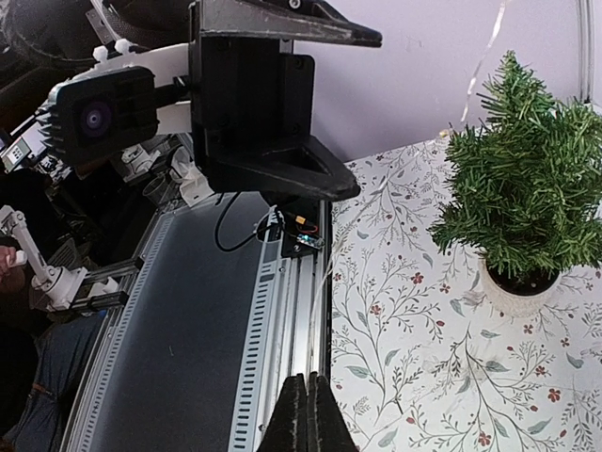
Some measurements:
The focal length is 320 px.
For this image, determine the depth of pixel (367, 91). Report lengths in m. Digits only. 0.670
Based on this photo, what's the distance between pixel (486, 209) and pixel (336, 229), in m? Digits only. 0.365
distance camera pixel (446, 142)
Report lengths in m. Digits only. 0.633
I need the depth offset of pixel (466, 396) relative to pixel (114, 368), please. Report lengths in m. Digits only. -0.249
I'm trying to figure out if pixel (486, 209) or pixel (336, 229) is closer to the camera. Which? pixel (486, 209)
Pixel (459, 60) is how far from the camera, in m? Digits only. 0.586
